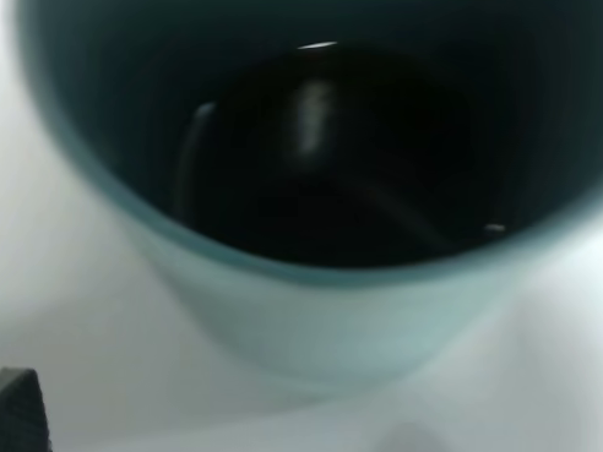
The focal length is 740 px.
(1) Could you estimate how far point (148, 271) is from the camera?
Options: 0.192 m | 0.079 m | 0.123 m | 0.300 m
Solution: 0.192 m
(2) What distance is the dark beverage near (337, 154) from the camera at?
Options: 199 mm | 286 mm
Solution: 199 mm
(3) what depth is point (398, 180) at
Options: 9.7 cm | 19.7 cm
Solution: 19.7 cm
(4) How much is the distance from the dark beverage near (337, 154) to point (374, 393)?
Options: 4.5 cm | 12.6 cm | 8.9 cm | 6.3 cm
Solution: 6.3 cm
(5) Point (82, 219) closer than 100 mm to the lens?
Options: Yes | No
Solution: No
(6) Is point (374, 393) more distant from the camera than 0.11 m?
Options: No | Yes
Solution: Yes
